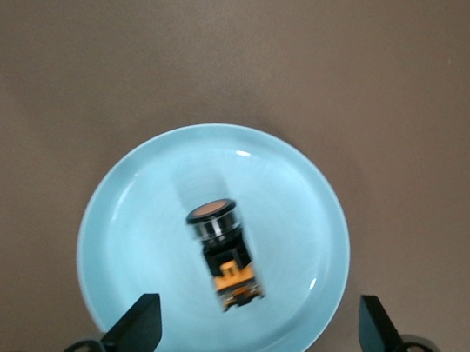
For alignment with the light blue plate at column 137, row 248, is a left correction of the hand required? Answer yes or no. Yes.
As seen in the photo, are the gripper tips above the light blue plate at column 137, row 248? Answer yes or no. No.
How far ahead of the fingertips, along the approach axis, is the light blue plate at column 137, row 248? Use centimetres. Estimated 8 cm.
